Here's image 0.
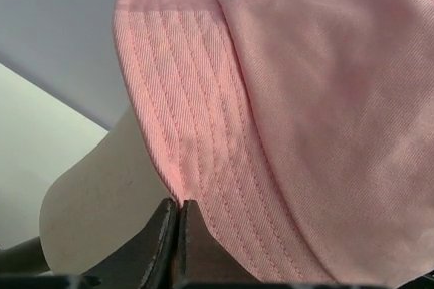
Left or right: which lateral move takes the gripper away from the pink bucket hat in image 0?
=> left
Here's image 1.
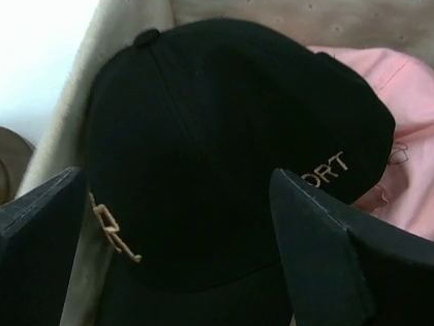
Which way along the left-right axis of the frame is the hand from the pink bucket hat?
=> left
